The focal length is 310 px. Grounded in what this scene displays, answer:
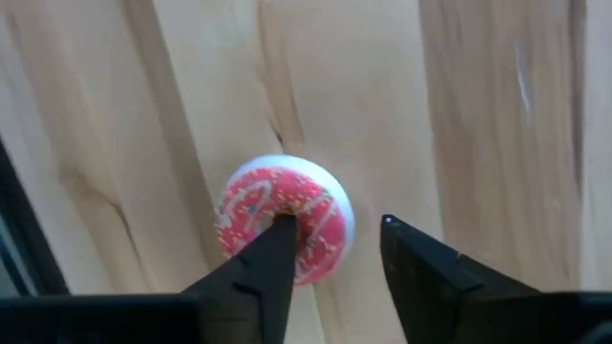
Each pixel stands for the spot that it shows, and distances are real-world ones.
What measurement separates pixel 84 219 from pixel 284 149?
4.44 inches

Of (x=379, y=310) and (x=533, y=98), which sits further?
(x=379, y=310)

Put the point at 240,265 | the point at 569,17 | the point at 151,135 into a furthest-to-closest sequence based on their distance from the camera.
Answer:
the point at 151,135 → the point at 569,17 → the point at 240,265

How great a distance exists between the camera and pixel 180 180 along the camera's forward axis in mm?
140

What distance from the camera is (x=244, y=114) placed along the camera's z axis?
0.124 m

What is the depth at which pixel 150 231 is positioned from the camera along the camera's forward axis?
0.152 metres

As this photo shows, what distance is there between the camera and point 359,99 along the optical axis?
0.372 feet

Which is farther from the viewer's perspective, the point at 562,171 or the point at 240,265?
the point at 562,171

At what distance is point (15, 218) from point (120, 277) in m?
0.063

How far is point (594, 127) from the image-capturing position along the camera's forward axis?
100mm

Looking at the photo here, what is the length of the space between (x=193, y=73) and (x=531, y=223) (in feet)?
0.458

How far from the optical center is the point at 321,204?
0.105 meters

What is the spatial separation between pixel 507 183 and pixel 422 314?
0.066 metres

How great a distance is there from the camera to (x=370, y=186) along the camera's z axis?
0.401 ft

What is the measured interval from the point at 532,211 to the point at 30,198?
0.229m

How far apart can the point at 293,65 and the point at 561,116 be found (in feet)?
0.301

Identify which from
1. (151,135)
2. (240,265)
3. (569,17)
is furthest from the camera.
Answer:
(151,135)

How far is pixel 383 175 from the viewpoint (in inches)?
4.72

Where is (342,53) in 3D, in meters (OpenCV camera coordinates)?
(0.013, -0.041, 0.110)

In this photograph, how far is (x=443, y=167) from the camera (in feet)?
0.375

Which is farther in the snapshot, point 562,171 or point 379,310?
point 379,310

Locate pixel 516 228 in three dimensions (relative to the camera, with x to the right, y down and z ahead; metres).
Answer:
(0.078, 0.021, 0.115)

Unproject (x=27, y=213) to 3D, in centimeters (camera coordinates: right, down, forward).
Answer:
(-14.5, 2.2, 16.5)
